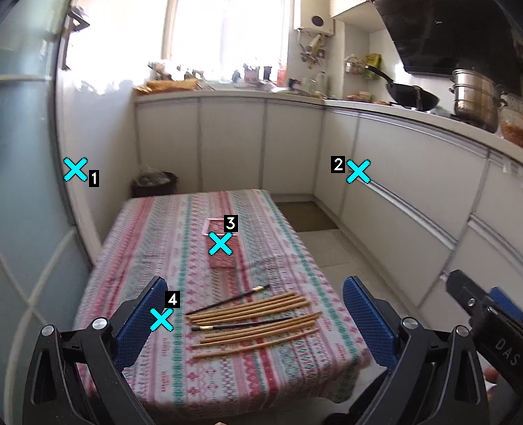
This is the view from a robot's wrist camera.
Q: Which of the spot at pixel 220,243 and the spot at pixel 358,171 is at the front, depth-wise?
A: the spot at pixel 220,243
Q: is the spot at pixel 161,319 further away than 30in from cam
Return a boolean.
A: false
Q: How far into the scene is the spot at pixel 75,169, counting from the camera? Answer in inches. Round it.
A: 14in
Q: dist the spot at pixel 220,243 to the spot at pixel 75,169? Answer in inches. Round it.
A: 16in
